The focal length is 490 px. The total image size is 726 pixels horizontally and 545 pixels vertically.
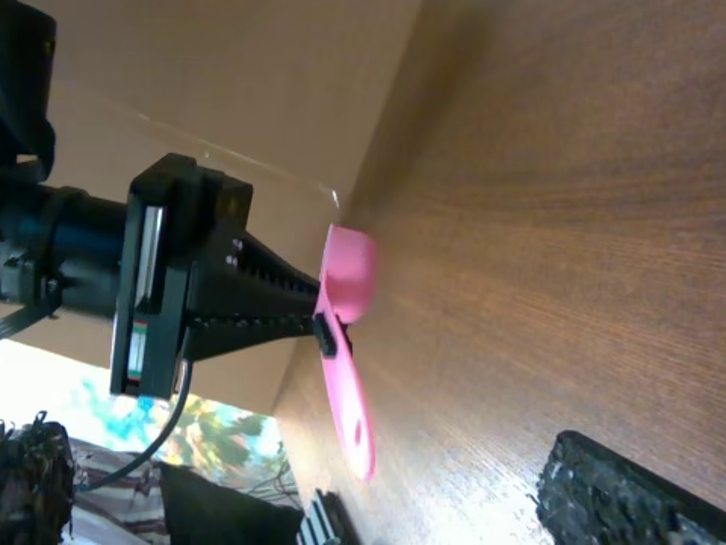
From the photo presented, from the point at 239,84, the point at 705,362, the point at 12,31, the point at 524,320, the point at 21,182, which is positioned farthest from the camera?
the point at 239,84

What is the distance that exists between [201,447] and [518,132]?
2.396m

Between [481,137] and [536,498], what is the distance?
13.12 inches

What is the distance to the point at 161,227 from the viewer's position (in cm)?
18.4

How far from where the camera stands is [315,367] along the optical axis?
72.3 centimetres

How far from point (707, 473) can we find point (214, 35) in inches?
31.17

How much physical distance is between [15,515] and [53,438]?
0.045ft

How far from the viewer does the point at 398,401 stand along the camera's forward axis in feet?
1.547

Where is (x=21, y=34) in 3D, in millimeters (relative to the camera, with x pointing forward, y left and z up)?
(173, 130, 91)

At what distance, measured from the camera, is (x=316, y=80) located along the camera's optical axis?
0.802 meters

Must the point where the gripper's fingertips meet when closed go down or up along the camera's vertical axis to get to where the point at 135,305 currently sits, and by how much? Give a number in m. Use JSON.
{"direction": "up", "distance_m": 0.021}

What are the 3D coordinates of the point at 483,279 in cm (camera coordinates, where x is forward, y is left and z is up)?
(41.4, -9.7, -0.6)

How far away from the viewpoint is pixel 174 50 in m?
0.731

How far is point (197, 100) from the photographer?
2.460ft

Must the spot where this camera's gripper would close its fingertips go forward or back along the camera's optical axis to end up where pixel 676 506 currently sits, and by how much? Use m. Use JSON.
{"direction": "back", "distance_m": 0.025}

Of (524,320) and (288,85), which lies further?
(288,85)

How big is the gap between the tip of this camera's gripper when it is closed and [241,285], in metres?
0.118

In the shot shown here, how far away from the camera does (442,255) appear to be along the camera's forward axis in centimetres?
48.9

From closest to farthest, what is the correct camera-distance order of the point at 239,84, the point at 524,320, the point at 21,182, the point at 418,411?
the point at 21,182, the point at 524,320, the point at 418,411, the point at 239,84

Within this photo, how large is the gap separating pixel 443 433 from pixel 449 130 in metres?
0.342

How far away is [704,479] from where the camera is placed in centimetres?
22.0

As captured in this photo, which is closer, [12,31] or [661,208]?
[12,31]

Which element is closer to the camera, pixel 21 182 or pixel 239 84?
pixel 21 182

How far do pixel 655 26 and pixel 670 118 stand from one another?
0.081m

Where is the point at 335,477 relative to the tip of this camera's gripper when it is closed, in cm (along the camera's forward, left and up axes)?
(44.6, 2.2, -19.1)

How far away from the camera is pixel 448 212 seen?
20.03 inches

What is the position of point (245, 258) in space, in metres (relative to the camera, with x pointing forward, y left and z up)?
(0.237, 0.058, 0.007)
